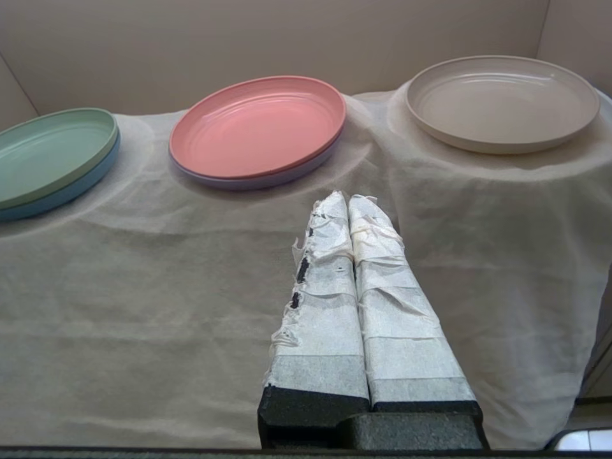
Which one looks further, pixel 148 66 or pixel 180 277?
pixel 148 66

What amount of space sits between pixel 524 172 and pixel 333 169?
0.18 metres

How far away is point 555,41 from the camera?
58.1 centimetres

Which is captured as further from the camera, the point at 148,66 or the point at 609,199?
the point at 148,66

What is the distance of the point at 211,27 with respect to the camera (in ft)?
2.00

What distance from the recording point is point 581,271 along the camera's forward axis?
401mm

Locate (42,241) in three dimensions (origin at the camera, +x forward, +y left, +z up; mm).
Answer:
(409, 259, -12)

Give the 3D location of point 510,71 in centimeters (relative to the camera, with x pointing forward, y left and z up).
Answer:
(51.5, -25.6, 19.8)

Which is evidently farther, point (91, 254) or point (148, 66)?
point (148, 66)

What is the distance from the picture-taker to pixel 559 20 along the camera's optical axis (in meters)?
0.57

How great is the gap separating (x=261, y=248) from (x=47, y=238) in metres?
0.21

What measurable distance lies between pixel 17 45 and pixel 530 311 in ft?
2.56

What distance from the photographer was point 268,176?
1.289 feet

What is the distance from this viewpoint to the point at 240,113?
52.0 cm

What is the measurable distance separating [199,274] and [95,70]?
1.460 ft

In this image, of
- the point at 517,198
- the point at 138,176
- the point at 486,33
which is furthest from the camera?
the point at 486,33

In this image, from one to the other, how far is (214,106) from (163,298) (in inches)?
10.01

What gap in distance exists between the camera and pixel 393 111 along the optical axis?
487 millimetres

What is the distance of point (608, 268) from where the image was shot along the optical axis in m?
0.41

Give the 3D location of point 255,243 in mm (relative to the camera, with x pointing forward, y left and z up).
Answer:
(389, 47, -13)

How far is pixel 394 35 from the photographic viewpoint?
0.62 m

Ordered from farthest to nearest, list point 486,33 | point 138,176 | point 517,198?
point 486,33 → point 138,176 → point 517,198

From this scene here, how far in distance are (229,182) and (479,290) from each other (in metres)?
0.27
